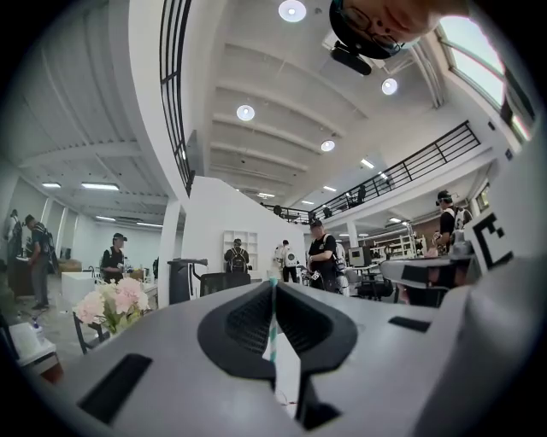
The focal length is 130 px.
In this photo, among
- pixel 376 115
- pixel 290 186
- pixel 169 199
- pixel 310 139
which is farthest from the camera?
pixel 290 186

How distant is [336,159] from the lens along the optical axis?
6.26 metres

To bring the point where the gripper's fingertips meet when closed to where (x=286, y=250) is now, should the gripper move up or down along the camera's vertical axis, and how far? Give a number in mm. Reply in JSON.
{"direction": "down", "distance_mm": 993}

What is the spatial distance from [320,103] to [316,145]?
246.4 cm

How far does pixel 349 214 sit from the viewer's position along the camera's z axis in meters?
5.23

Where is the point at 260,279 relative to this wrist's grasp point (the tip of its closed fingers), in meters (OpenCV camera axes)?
(-0.373, 1.716, 3.396)

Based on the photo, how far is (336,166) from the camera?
637.3 centimetres

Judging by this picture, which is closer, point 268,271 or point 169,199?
point 169,199

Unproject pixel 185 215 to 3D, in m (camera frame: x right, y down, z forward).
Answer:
(-2.706, -0.086, 3.585)

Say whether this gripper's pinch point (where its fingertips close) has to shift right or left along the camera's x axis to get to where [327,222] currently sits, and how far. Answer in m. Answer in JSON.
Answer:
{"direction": "right", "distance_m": 2.732}

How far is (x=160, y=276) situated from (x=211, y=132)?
6147mm

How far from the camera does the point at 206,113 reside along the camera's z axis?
351.9cm

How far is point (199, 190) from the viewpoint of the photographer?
3.89m

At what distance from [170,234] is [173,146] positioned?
1938 mm

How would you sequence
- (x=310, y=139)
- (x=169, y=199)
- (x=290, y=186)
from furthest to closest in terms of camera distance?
1. (x=290, y=186)
2. (x=310, y=139)
3. (x=169, y=199)

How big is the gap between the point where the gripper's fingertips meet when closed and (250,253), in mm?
3967

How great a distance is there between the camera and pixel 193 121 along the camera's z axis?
10.668 ft

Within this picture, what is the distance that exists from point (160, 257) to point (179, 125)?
9.630 feet

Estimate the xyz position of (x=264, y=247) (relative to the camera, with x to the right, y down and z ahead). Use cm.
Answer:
(-27.8, 95.7, 420.5)

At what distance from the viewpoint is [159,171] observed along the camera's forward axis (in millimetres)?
1672

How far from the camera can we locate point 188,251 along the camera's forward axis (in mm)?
3234

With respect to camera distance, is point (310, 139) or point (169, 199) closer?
point (169, 199)

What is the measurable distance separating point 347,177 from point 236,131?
703.5 cm

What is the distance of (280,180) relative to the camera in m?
9.01

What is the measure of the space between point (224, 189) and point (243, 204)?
82.4 cm

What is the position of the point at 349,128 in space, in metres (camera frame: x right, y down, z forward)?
(3.783, -4.430, 5.040)
